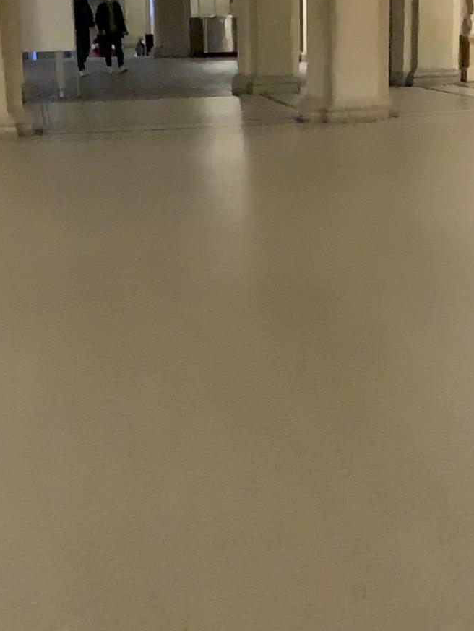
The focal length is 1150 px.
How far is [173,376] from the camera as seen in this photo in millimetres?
4702

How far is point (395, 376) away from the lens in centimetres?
461

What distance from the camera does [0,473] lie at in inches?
147

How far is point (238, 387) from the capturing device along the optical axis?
14.9ft

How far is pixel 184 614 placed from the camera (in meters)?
2.87

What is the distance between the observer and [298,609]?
2.89 m

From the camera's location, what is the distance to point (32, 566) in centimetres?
312
